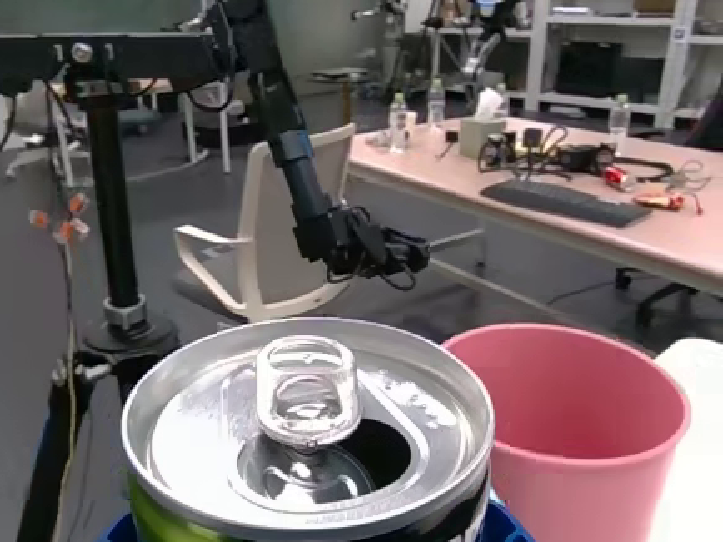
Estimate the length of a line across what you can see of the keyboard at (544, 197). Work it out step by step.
True span: about 42.5 cm
Edges: (490, 186), (643, 218)
Apparent span = sqrt((643 - 490)^2 + (218 - 186)^2) = 156 px
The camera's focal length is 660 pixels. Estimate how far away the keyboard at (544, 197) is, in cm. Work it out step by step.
Distance from the camera = focal length * true span / apparent span = 660 * 42.5 / 156 = 179.8 cm
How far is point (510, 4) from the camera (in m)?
5.324
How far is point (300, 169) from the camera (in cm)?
62.3
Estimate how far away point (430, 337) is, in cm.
272.7
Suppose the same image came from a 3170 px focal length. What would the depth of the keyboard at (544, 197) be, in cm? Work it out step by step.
Distance from the camera = focal length * true span / apparent span = 3170 * 42.5 / 156 = 863.6 cm
